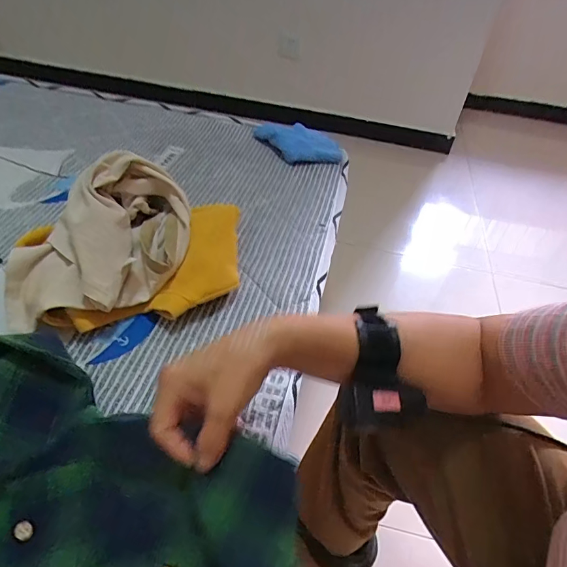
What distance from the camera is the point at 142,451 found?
1.106 ft

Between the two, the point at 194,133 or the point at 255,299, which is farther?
the point at 194,133

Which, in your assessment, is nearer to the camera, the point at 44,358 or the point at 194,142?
the point at 44,358

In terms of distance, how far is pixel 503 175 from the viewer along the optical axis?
7.972 feet

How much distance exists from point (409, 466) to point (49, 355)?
0.354 meters

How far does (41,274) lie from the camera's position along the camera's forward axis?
45.9 cm

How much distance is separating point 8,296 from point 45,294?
0.063 metres

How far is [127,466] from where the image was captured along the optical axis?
13.13 inches

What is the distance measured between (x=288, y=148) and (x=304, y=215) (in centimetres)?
21.0

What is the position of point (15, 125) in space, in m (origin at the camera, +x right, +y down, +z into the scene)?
(-0.485, -0.285, 0.765)

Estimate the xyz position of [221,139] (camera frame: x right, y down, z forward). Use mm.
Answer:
(-121, -280, 823)

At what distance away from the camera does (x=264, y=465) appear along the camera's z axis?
32.9cm

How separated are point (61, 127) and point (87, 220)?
0.490 metres

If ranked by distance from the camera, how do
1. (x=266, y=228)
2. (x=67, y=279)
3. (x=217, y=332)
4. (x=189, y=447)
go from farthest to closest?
(x=266, y=228) → (x=217, y=332) → (x=67, y=279) → (x=189, y=447)

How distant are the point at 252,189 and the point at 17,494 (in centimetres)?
51.2

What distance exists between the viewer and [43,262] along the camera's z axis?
46.8cm

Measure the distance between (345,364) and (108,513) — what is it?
0.214 m

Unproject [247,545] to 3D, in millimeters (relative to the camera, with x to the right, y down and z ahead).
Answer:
(-27, 193, 312)

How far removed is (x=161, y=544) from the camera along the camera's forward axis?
314mm

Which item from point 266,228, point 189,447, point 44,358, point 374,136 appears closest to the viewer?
point 189,447

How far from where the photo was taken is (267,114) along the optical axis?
2.076 metres

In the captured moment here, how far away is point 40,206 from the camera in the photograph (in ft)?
2.047

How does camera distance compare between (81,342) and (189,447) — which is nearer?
(189,447)
